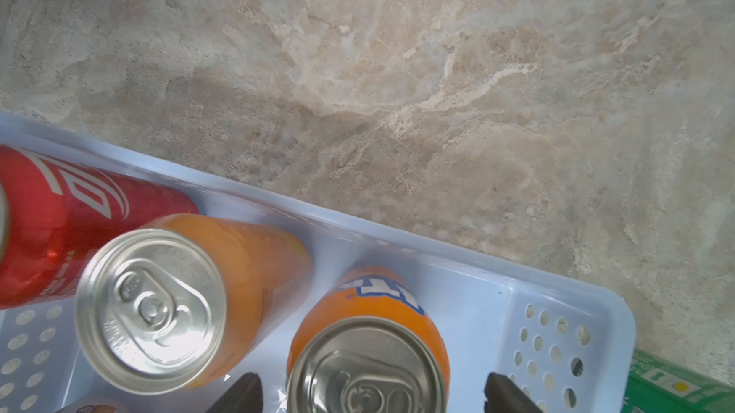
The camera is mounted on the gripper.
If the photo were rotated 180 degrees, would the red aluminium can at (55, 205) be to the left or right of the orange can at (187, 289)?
right
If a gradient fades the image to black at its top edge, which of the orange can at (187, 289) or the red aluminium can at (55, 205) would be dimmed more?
the red aluminium can
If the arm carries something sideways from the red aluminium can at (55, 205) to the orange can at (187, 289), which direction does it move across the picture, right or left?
right
